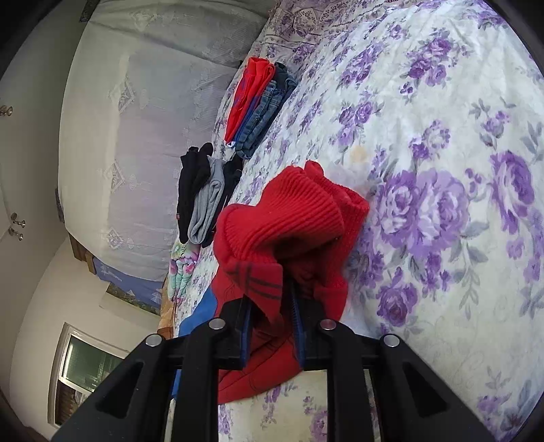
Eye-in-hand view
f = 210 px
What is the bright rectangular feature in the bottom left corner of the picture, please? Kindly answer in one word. Window
From the camera's point of view, is the spot at pixel x=186, y=118 more than 100 centimetres away? Return a boolean. false
From where the camera sits, does the bedspread @ x=442, y=170 lie nearer than the spot at pixel x=155, y=238? Return a boolean. true
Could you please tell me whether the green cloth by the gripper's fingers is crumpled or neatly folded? The cloth by the gripper's fingers is actually red, and it is crumpled.
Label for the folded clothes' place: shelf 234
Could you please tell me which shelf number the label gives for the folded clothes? The label gives shelf 234 for the folded clothes.
I'm trying to tell which is farther from the camera, the spot at pixel x=179, y=244 or the pants @ x=289, y=231. the spot at pixel x=179, y=244
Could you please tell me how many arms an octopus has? Eight arms
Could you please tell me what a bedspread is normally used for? It is normally used to cover a bed.
